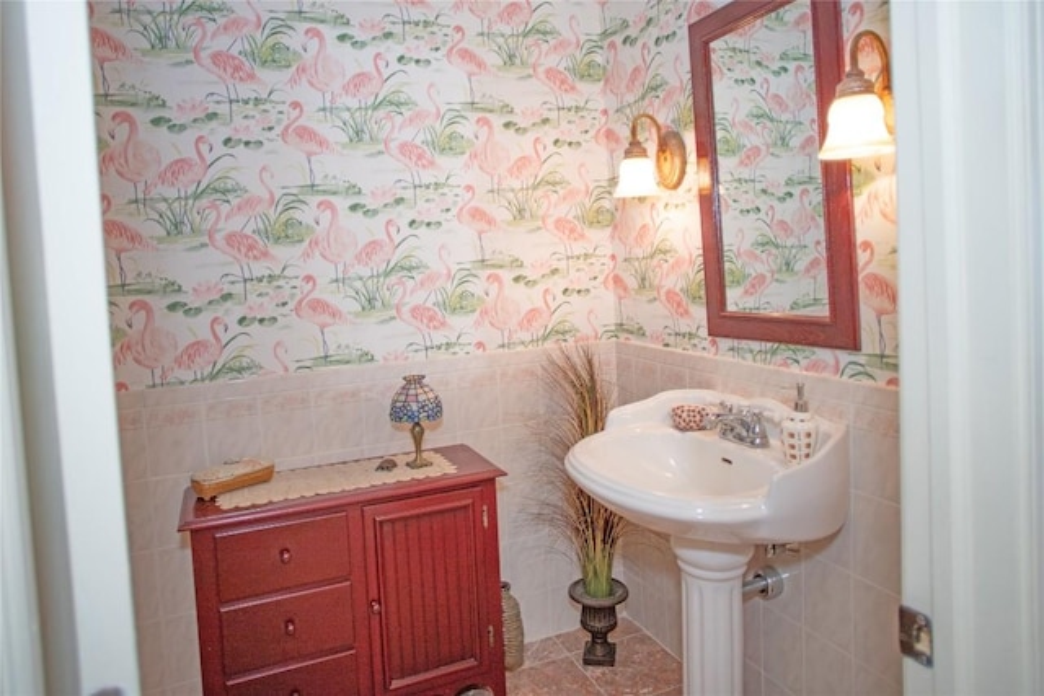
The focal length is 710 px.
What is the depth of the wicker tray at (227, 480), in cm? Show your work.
Endpoints: (192, 489), (273, 463)
Physical size ~ 26.4 cm
Apparent size = sqrt((273 - 192)**2 + (489 - 463)**2) = 85 px
Depth = focal length * physical size / apparent size = 710 * 26.4 / 85 = 220.5 cm
